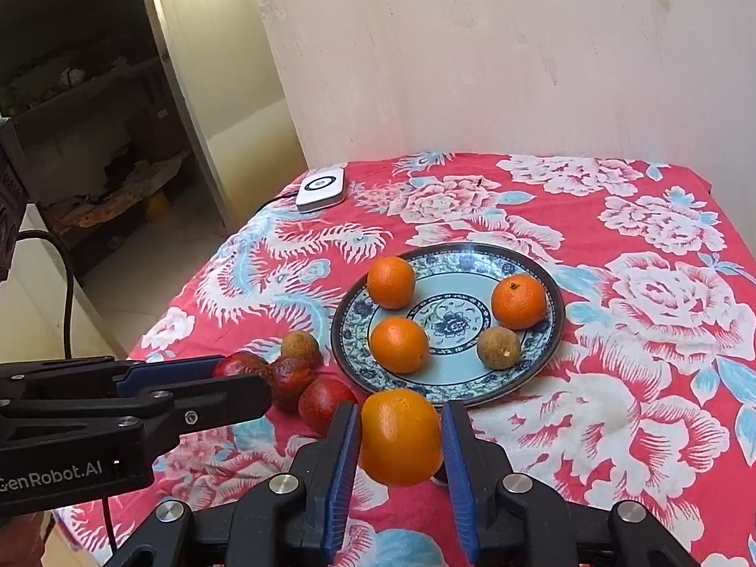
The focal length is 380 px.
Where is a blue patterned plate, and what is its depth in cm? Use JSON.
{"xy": [533, 369], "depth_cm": 19.1}
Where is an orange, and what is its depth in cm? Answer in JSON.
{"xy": [401, 437], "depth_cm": 11.4}
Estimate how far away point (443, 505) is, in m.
0.16
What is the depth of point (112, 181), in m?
2.42
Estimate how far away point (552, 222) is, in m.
0.32
